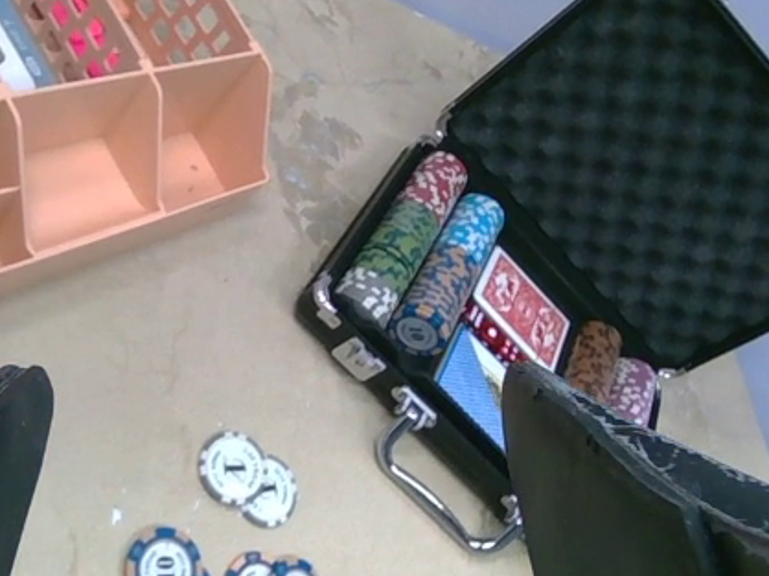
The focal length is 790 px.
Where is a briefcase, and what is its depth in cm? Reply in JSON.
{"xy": [635, 162], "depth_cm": 58.9}
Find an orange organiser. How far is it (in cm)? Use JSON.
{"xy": [109, 166], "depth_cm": 43.8}
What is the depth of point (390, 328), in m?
0.53
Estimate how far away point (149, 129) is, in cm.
41.5
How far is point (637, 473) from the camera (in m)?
0.09
